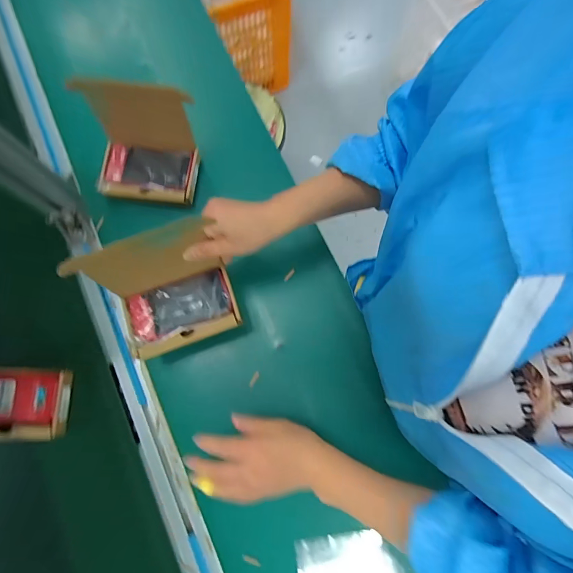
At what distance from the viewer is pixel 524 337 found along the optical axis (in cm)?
17.5

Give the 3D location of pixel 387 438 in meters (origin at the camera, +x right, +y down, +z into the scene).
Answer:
(0.123, 0.186, 0.434)

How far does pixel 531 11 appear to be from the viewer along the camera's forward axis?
6.63 inches

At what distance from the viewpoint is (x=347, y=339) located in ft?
1.591

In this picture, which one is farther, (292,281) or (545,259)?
(292,281)

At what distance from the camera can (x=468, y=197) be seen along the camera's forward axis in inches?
8.23

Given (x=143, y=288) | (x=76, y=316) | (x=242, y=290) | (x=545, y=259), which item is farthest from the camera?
(x=76, y=316)

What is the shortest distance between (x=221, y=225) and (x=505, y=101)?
0.261 metres

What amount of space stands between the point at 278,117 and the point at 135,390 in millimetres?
791

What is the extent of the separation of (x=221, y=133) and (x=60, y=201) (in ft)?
0.897

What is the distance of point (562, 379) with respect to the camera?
0.170 metres

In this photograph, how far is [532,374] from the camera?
186 millimetres

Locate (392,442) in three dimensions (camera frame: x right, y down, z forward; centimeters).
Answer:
(12.8, 18.9, 43.1)

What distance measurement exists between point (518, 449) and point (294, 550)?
377 mm

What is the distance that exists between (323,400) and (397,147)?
0.315 metres

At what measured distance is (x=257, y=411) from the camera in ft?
1.528

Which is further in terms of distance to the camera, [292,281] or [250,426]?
[292,281]

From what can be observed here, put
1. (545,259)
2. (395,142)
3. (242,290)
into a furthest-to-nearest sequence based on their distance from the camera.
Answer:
1. (242,290)
2. (395,142)
3. (545,259)

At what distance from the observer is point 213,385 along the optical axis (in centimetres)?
48.0

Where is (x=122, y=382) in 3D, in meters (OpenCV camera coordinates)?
(-0.227, 0.133, 0.491)

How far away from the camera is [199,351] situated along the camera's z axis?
49.2 cm

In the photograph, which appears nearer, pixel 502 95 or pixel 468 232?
pixel 502 95

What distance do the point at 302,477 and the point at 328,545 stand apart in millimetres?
145
